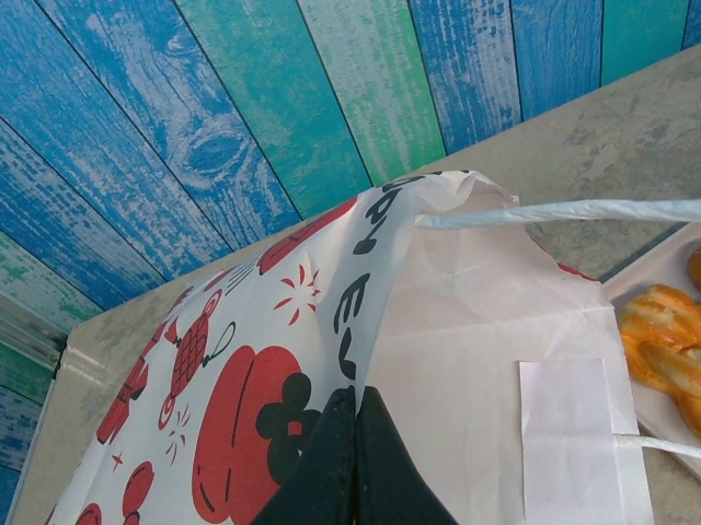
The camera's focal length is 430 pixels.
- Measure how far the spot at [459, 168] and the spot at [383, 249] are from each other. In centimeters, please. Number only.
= 37.8
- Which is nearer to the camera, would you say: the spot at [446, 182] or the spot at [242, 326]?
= spot at [446, 182]
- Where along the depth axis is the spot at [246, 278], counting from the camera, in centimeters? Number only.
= 17.1
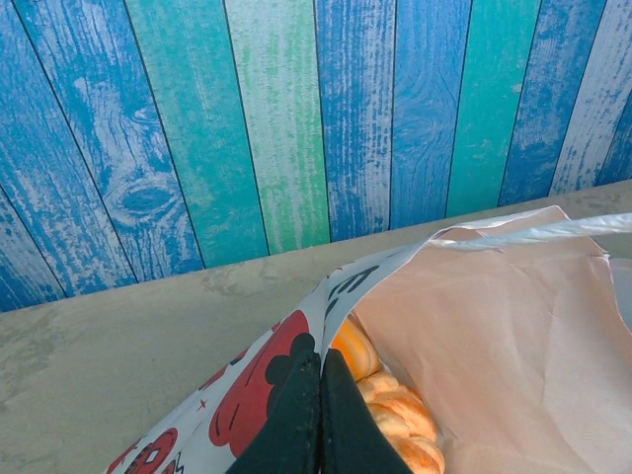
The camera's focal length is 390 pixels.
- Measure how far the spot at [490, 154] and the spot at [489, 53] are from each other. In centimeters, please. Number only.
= 14.5
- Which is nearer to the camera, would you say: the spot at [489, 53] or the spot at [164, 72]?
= spot at [164, 72]
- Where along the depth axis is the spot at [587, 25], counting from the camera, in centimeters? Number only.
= 49.7
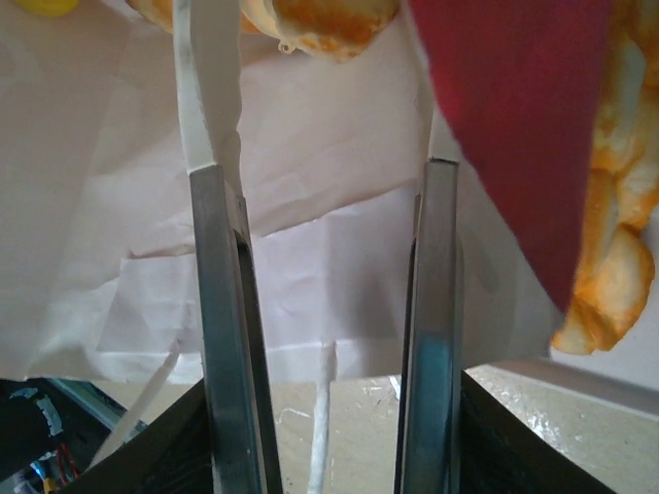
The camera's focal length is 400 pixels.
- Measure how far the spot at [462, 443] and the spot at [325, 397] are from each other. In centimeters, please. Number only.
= 20.9
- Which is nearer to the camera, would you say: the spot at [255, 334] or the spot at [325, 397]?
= spot at [255, 334]
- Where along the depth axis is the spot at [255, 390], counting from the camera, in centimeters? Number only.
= 7.6
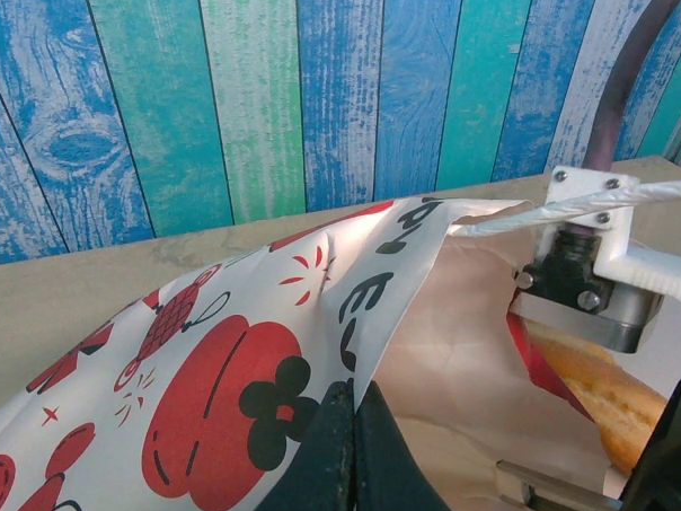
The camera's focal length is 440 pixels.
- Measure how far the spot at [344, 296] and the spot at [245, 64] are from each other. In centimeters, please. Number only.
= 41.0
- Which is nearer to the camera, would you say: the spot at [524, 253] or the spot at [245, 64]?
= spot at [524, 253]
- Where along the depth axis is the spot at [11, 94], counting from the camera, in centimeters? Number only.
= 41.1
